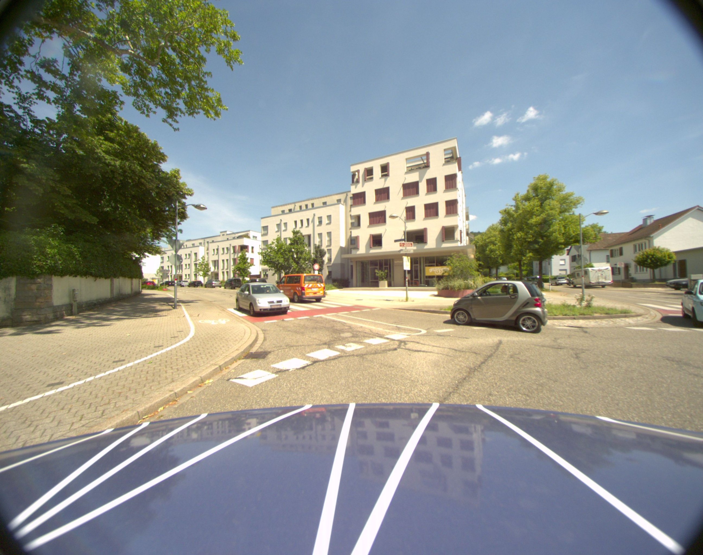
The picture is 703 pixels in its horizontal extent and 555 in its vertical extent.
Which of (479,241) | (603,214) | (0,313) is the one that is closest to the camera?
(0,313)

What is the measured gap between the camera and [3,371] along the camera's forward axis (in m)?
4.64

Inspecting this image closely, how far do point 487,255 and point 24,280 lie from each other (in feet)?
221

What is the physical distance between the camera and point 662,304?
14.7m

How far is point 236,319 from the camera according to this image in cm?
1100

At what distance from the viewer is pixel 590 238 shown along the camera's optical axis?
79.3ft

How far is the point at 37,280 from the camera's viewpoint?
27.8ft

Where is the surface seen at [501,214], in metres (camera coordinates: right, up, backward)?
(24.37, 10.76, -40.40)

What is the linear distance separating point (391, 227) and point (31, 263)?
27.4m

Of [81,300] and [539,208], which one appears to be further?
[539,208]

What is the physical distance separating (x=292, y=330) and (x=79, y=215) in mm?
11979

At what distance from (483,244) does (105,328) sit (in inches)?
2586

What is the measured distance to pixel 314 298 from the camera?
53.1 feet

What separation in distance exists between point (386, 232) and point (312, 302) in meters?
16.5

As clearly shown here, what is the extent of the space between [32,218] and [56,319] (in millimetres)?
5595

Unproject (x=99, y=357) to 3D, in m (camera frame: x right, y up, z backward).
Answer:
(-5.65, -1.71, -5.49)

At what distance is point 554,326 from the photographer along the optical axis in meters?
6.64

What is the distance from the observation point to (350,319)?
10.4 meters

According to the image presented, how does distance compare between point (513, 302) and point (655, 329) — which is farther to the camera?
point (655, 329)

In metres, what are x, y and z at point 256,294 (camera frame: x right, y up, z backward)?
(-5.10, -0.75, -13.05)

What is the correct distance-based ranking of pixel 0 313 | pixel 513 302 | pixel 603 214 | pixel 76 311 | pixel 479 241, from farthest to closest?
pixel 479 241 → pixel 603 214 → pixel 76 311 → pixel 0 313 → pixel 513 302

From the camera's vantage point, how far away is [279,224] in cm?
4731

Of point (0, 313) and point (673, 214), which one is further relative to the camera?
point (673, 214)
